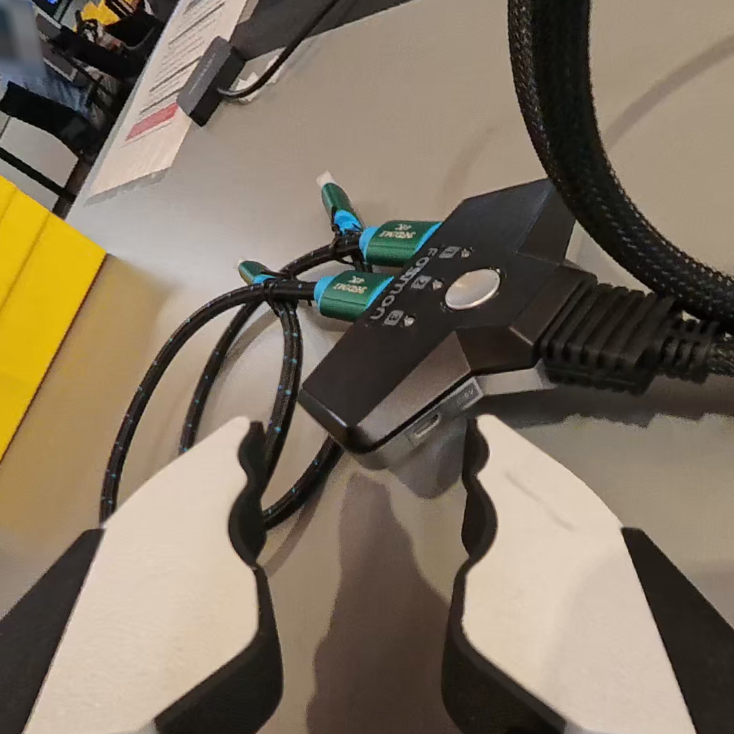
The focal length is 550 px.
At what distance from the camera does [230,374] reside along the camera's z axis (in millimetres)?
275

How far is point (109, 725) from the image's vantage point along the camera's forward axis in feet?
0.185

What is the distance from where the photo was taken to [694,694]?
6.0 centimetres

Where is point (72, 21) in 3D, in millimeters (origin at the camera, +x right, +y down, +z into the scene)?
(-2611, -2960, 5475)

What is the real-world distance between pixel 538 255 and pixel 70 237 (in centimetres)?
44.5

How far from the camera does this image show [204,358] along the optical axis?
0.300 meters

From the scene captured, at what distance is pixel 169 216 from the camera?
1.419ft

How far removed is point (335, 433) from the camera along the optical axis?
0.141 metres

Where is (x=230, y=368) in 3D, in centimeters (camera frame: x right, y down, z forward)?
(-6.8, 0.4, 27.8)

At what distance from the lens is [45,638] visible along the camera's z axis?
6.8cm

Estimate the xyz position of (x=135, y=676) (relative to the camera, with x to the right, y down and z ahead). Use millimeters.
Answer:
(-29, 39, 62)

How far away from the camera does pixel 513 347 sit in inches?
4.94

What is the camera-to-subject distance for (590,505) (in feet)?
0.305
